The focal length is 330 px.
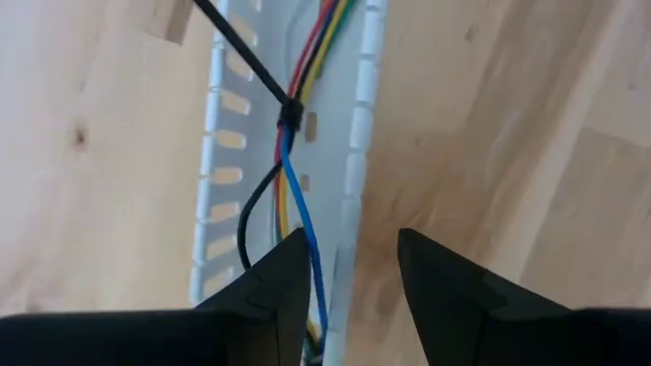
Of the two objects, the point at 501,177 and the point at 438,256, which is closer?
the point at 438,256

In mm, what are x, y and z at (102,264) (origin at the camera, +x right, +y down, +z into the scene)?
(-114, 40, 165)

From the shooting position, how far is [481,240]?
0.14 metres

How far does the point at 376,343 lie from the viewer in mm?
148

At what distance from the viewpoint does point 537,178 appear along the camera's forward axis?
13.7cm

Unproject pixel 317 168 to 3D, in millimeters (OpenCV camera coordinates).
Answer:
(-4, -8, 144)

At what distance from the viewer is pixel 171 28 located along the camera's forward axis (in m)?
0.15

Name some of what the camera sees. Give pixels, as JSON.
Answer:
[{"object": "ziptie", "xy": [245, 61]}, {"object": "cables", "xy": [290, 168]}]

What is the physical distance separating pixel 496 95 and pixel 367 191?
2.66 inches

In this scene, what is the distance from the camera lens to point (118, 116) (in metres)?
0.16

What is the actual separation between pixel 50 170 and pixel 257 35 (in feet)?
0.42

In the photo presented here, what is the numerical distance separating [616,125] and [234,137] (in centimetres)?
16.0

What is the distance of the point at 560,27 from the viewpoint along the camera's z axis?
0.13m

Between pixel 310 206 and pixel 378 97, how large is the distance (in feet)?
0.18

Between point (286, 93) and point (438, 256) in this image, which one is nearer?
point (438, 256)

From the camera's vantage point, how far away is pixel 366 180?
146 millimetres

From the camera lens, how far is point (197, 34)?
0.502 ft

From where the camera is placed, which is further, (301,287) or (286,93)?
(286,93)
